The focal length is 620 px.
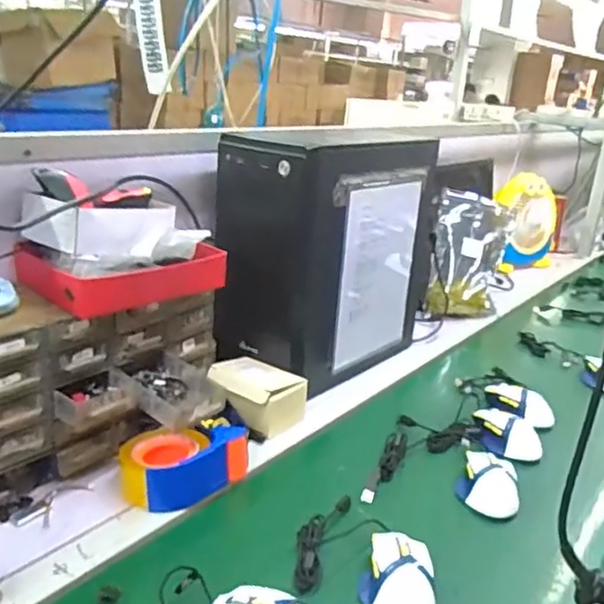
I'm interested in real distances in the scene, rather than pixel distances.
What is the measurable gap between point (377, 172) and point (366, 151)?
0.151ft

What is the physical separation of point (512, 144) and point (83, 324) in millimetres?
1706

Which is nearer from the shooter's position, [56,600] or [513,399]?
[56,600]

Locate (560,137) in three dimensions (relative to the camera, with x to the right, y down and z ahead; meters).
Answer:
(0.917, -0.585, 2.208)

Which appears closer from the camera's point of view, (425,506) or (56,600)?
(56,600)

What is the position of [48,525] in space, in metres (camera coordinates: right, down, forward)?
(-0.288, 0.254, 0.708)

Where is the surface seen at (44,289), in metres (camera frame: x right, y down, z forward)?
(-0.305, -0.014, 0.737)

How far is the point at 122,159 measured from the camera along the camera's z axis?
35.16 inches

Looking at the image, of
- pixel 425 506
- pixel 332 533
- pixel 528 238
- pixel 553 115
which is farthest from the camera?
pixel 553 115

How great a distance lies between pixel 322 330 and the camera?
3.318 ft

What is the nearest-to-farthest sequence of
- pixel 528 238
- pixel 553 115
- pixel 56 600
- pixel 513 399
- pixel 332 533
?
pixel 56 600 → pixel 332 533 → pixel 513 399 → pixel 528 238 → pixel 553 115

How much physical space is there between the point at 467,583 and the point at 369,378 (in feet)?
1.719

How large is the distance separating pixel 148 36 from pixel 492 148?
1099 millimetres

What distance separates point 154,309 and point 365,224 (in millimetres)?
377

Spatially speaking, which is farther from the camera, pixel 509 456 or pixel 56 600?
pixel 509 456

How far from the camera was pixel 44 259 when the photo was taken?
2.504 feet

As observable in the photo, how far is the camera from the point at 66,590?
0.622 metres

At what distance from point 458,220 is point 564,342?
366 millimetres

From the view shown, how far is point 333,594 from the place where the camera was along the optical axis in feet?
2.078

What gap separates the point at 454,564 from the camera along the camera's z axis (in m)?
0.691

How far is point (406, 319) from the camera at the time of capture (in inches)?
47.23

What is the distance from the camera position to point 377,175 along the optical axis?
100.3 cm

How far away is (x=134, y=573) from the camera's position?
25.77 inches
